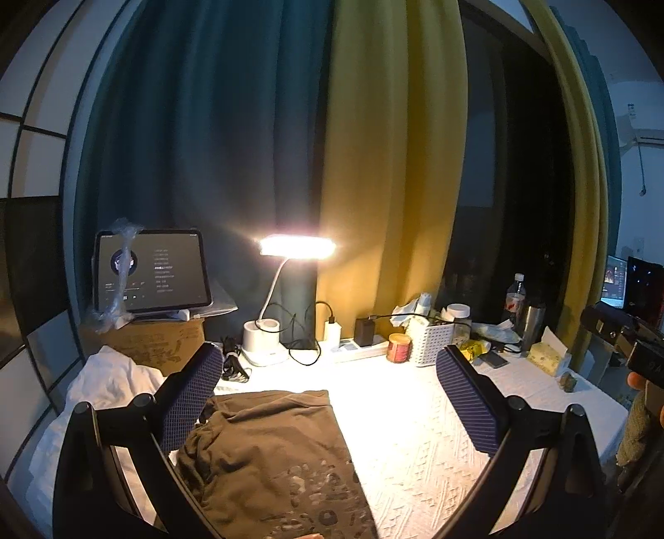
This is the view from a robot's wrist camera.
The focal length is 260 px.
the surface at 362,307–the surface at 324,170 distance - 35 cm
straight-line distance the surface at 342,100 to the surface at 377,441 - 68 cm
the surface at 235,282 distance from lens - 56 cm
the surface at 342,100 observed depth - 47 cm
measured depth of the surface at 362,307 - 65 cm
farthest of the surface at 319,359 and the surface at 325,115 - the surface at 319,359
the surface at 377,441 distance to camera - 36 cm
